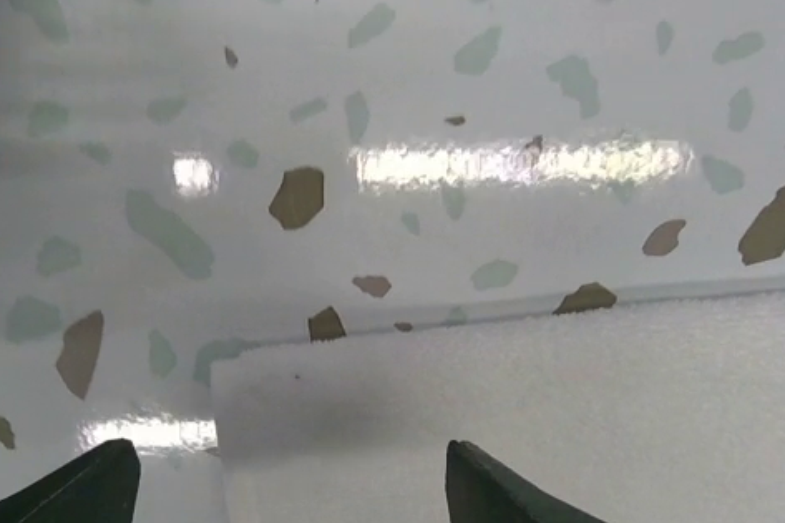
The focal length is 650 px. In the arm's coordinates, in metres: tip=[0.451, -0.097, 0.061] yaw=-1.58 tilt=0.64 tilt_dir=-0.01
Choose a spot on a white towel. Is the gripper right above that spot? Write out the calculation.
White towel: at (684, 422)
Going straight down, the gripper lands at: (295, 391)
Gap right in the picture ~ 0.122 m
Gap up in the picture ~ -0.010 m
Picture right, in the arm's axes = (cos(yaw), sin(yaw)) = (cos(-1.58), sin(-1.58)) = (-0.009, -1.000)
Picture up, in the arm's axes = (-sin(yaw), cos(yaw)) = (1.000, -0.009)
Move = gap right * picture right + gap up * picture up = 0.122 * (-0.009, -1.000) + (-0.010) * (1.000, -0.009) = (-0.011, -0.122) m
Goal = tip + move = (0.451, -0.097) + (-0.011, -0.122) = (0.440, -0.219) m
Distance to move = sqrt((-0.011)**2 + (-0.122)**2) = 0.122 m
Lined up (within 0.02 m)? 0.122 >= 0.02, so no
